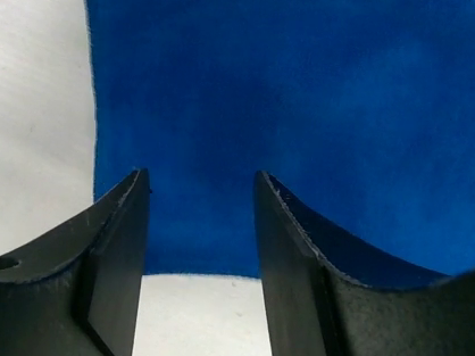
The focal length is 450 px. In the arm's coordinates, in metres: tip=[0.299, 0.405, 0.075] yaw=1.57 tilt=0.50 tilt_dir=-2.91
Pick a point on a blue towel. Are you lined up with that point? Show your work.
Blue towel: pixel (360, 52)
Where the gripper would land: (215, 129)
Gap right in the picture ≈ 0.056 m
Gap up in the picture ≈ 0.034 m
Picture right, in the arm's axes = (cos(yaw), sin(yaw)) = (cos(1.57), sin(1.57)) = (0.001, 1.000)
Picture up, in the arm's axes = (-sin(yaw), cos(yaw)) = (-1.000, 0.001)
Move = gap right × picture right + gap up × picture up = 0.056 × (0.001, 1.000) + 0.034 × (-1.000, 0.001) = (-0.034, 0.056) m
Goal = tip + move = (0.299, 0.405) + (-0.034, 0.056) = (0.265, 0.461) m
Distance to move = √((-0.034)² + 0.056²) = 0.066 m
Lined up (within 0.02 m)? 0.066 ≥ 0.02, so no
